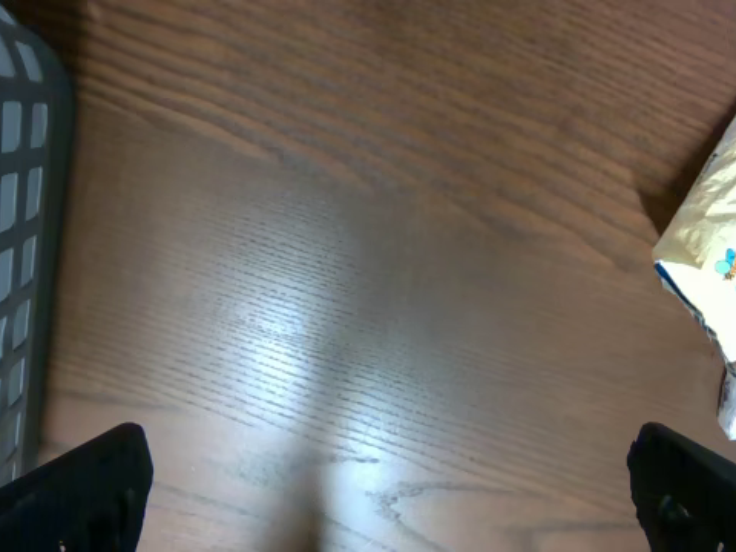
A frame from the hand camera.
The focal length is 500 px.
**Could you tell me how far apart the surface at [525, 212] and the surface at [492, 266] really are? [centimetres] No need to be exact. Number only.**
4

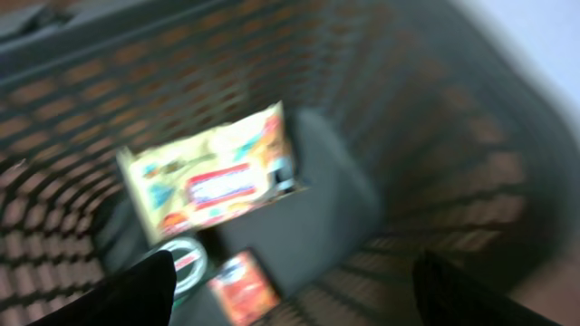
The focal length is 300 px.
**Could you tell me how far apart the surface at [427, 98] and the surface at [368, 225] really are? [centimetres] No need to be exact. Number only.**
20

